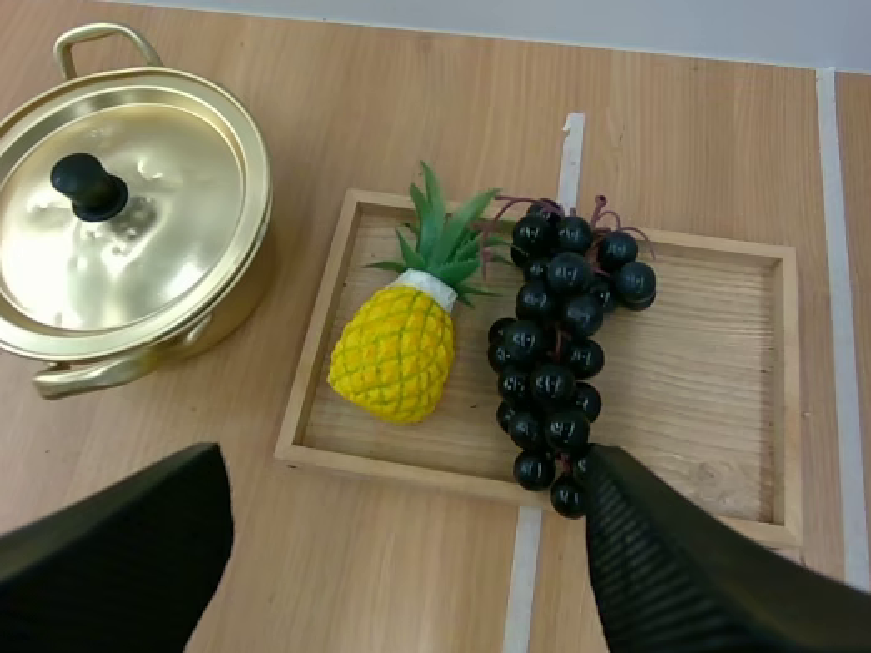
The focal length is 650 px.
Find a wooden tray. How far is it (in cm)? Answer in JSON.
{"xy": [696, 383], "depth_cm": 34.9}
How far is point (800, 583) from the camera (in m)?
0.07
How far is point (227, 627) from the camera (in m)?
0.32
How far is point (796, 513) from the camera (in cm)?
30.8
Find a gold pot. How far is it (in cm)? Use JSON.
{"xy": [107, 210], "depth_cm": 31.6}
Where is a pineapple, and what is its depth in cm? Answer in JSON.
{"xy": [393, 355], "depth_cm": 30.1}
